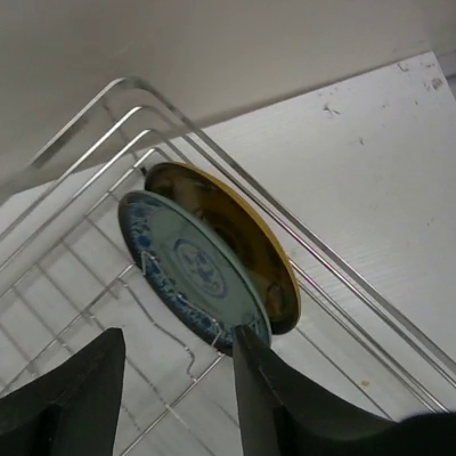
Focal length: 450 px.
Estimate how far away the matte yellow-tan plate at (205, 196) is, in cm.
28.8
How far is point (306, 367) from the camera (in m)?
0.386
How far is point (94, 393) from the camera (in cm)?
9.8
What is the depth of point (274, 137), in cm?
41.3
